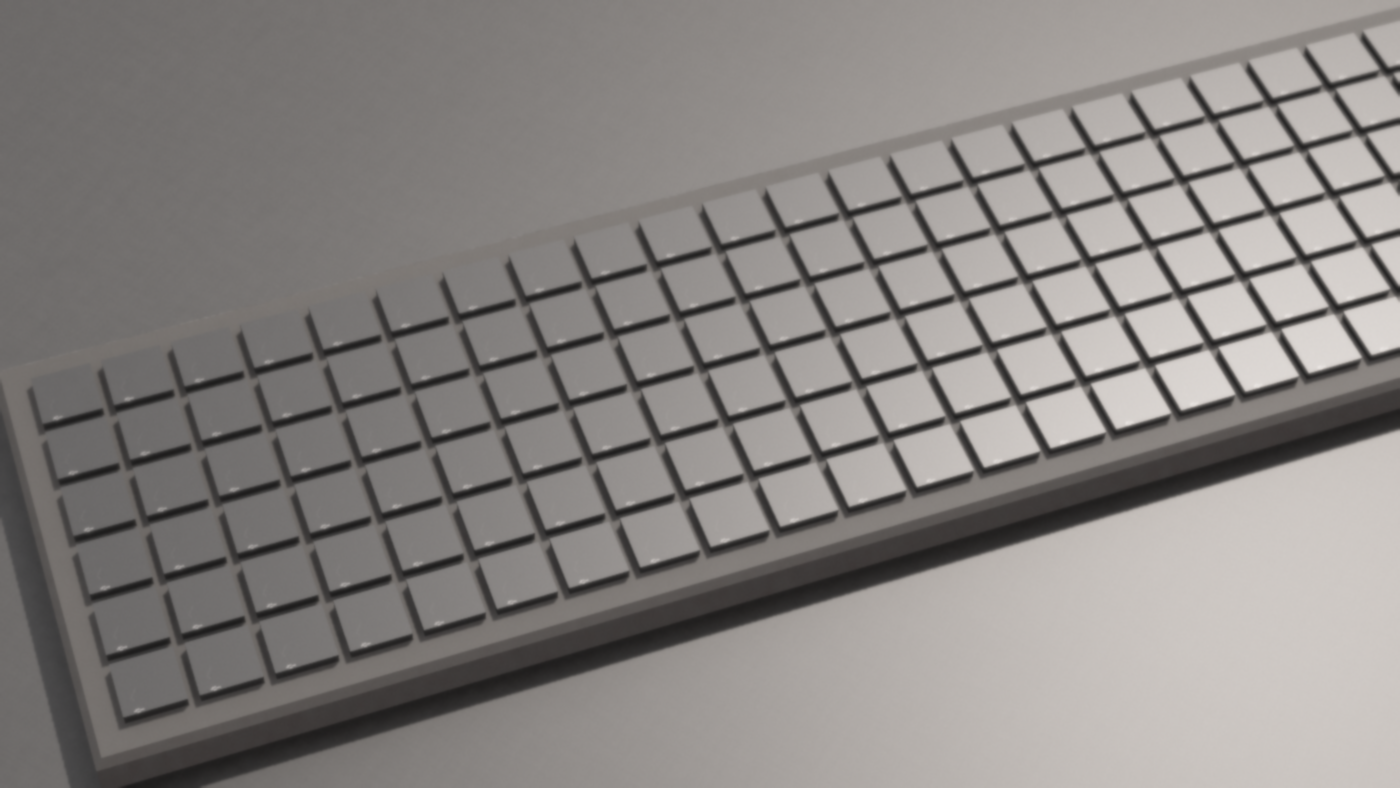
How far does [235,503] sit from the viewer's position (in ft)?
2.35

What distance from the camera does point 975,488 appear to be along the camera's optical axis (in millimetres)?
727

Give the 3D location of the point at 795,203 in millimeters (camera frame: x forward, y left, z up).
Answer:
(783, -27, 54)

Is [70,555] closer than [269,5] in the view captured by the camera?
Yes

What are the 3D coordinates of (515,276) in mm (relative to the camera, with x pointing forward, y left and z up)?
(769, 51, 32)

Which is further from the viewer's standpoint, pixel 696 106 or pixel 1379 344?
pixel 696 106

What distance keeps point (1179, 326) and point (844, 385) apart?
9.4 cm

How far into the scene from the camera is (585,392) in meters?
0.74

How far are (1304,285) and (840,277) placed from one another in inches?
5.03

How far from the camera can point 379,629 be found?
2.276 ft

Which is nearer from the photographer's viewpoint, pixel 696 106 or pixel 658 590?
pixel 658 590

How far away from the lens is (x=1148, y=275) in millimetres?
769

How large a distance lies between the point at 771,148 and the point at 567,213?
0.07 metres

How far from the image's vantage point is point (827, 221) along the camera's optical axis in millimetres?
782

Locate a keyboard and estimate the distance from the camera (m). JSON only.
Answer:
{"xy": [710, 396], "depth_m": 0.744}

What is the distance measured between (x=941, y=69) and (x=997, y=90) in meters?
0.02

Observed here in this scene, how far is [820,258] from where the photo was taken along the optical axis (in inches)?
30.34

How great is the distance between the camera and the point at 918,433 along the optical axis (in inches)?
28.89
